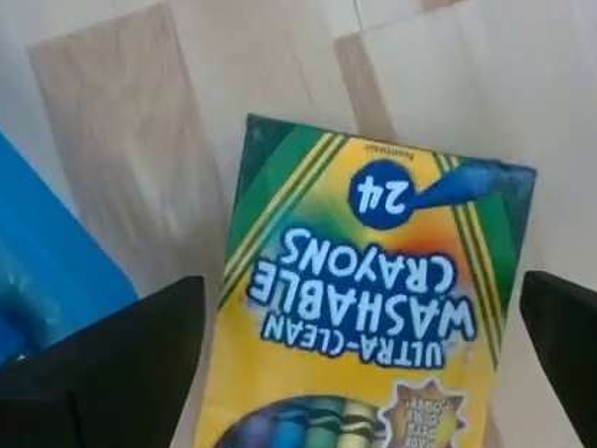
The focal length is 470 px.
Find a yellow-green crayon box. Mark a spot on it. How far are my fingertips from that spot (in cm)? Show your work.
Where the fingertips would meet: pixel (364, 295), depth ≈ 11.0 cm
Yellow-green crayon box: pixel (379, 225), depth ≈ 11.1 cm
Ahead = object depth - fingertip depth = 11.1 - 11.0 = 0.1 cm
Right of the fingertips ≈ 0.4 cm
Down from the fingertips ≈ -1.6 cm
Straight-line distance = √(ahead² + right² + down²) = √(0.1² + 0.4² + (-1.6)²) = 1.7 cm
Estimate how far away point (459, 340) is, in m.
0.111
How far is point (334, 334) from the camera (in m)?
0.112
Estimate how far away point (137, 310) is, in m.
0.085
